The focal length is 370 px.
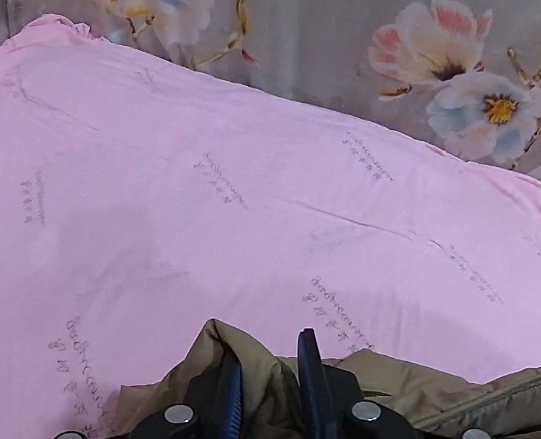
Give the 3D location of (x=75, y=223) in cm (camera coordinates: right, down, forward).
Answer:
(-20.0, 0.1, 33.8)

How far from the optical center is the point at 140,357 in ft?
0.835

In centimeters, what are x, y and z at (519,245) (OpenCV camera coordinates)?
(41.0, 3.5, 50.0)

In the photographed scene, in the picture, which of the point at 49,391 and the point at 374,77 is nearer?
the point at 49,391

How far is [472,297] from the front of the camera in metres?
0.396

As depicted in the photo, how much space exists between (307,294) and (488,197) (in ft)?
1.417

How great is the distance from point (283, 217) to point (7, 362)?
0.325 metres

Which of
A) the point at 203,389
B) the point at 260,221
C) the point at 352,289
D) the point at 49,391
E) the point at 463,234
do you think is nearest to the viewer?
the point at 203,389

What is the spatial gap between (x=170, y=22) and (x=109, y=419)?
615mm

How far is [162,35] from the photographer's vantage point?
593 mm

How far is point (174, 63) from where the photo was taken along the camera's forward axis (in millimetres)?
633

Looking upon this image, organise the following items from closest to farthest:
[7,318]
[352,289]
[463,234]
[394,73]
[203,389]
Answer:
[203,389] → [7,318] → [352,289] → [463,234] → [394,73]

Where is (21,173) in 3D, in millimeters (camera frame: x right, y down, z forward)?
(-295, -61, 360)

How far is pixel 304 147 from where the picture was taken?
520mm

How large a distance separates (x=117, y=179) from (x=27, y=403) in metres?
0.270

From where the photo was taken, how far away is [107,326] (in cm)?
26.6

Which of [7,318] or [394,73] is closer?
[7,318]

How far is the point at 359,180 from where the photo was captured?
1.629 ft

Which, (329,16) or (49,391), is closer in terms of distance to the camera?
(49,391)

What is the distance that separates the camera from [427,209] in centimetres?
49.0

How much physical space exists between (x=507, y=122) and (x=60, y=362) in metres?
0.739

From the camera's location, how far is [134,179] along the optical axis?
1.340ft

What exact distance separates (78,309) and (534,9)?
2.334ft
